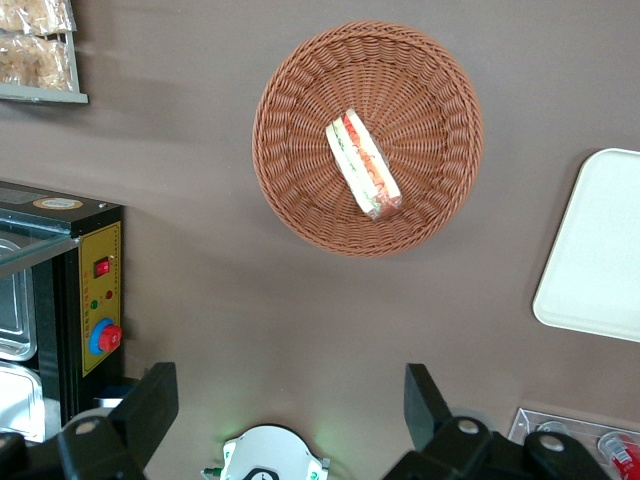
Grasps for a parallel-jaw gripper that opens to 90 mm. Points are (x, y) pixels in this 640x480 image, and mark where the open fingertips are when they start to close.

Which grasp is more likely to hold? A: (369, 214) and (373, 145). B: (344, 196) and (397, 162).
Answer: B

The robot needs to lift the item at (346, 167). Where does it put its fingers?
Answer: [[341, 200], [396, 154]]

